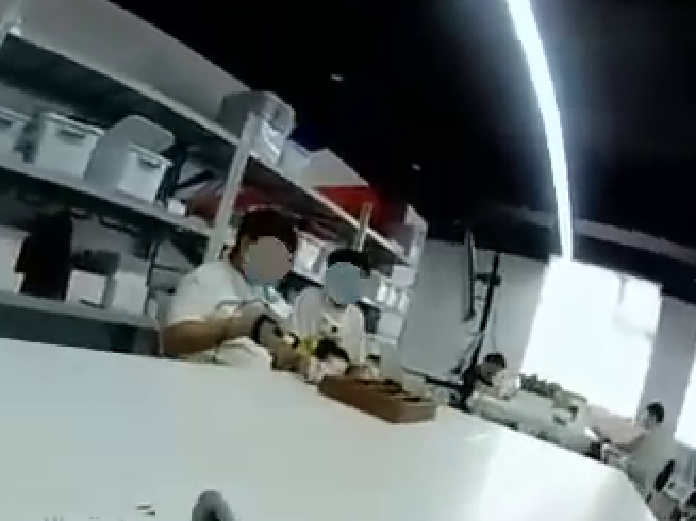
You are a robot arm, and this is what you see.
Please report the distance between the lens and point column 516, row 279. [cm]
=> Depth: 566.1 cm.
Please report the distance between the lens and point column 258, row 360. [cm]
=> Depth: 139.6 cm.
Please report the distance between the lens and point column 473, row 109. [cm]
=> Depth: 341.7 cm.
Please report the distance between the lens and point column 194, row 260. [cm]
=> Depth: 303.4 cm.
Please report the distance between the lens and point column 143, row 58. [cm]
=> Depth: 257.8 cm.
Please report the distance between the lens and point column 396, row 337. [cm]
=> Depth: 491.6 cm.
